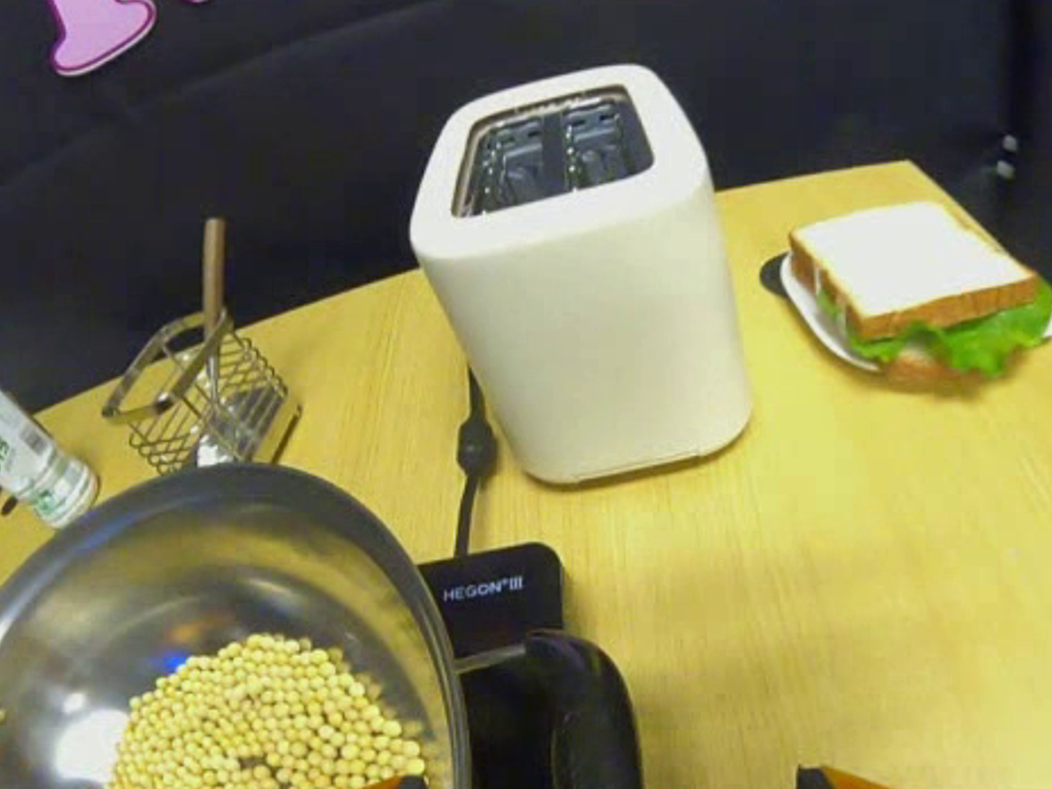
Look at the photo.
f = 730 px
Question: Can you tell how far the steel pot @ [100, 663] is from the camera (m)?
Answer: 0.262

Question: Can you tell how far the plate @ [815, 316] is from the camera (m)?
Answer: 0.390

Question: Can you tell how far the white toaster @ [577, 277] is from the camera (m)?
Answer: 0.270

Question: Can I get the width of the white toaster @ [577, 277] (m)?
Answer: 0.118

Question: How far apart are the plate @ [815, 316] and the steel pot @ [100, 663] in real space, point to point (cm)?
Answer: 42.1

